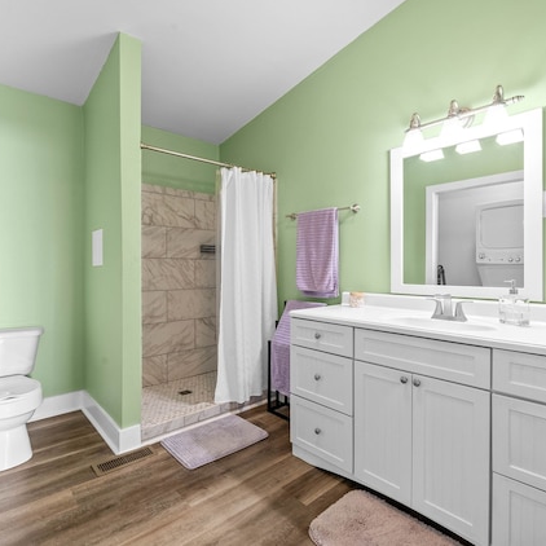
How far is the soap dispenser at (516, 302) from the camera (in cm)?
159.6
